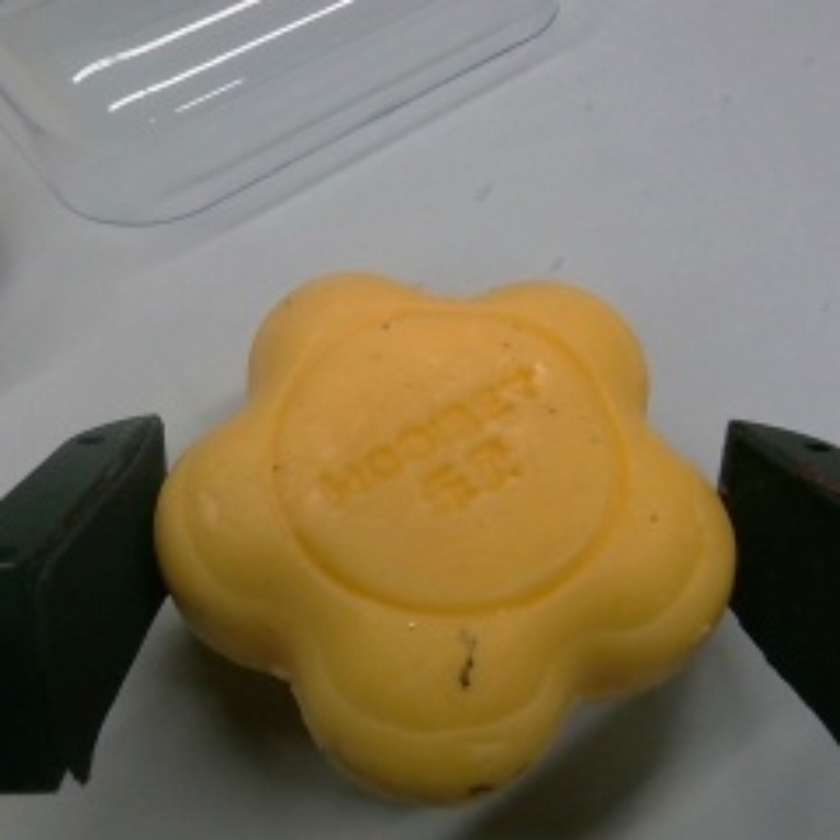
width of the flower-shaped yellow soap near (446, 540) in scene: 5 cm
